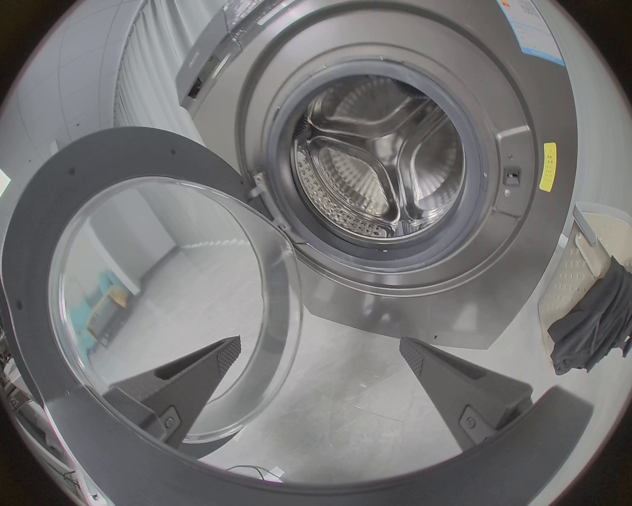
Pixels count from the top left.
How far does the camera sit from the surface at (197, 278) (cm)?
141.3
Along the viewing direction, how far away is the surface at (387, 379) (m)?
0.386
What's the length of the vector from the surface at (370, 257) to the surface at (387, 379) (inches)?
14.1
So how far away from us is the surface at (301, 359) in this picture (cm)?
52.8
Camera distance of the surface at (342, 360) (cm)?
48.0
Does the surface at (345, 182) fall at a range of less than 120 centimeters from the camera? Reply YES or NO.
YES
